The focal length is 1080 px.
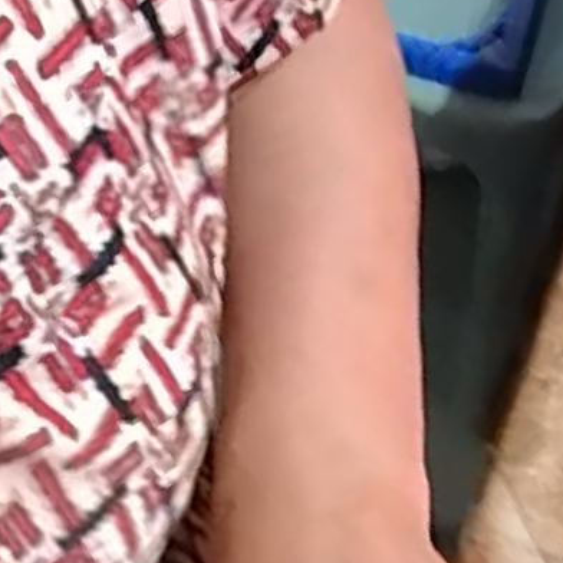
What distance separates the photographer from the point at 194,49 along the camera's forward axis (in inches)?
10.32

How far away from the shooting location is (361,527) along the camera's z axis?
0.258m

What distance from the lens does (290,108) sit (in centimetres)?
33.3

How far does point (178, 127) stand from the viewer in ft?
0.873

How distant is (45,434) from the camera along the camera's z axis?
0.210m

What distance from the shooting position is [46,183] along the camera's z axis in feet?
0.700

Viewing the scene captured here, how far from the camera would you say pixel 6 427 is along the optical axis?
0.203m

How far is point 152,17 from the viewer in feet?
0.813

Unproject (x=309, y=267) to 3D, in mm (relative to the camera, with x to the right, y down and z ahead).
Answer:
(8, -4, 310)

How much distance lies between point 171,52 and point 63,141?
48 millimetres

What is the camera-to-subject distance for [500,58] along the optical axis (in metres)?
1.038

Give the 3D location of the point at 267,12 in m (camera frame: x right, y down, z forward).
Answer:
(-0.003, -0.079, 0.331)

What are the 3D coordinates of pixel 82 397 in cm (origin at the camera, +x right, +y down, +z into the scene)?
(-3.9, 2.3, 22.0)
